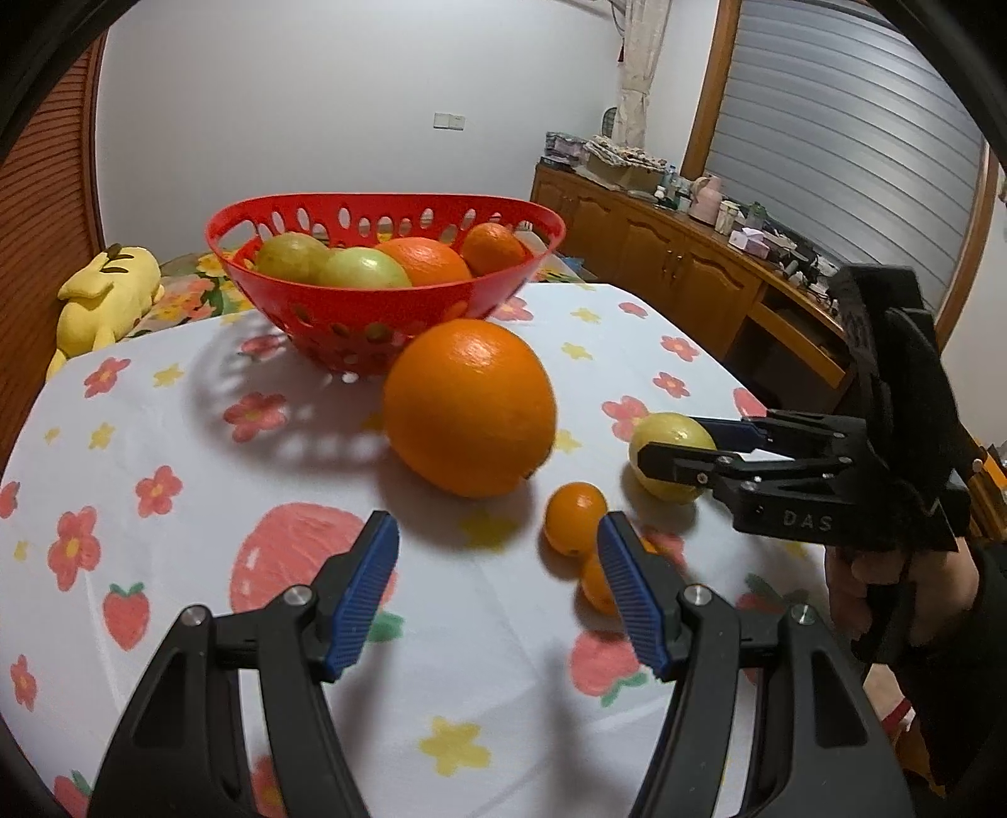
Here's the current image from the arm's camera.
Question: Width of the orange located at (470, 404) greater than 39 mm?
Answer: Yes.

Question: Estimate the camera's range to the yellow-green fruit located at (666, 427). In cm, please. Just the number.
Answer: 19.5

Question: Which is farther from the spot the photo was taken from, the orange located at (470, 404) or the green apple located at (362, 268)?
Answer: green apple

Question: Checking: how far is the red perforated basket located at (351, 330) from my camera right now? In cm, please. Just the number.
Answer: 18.3

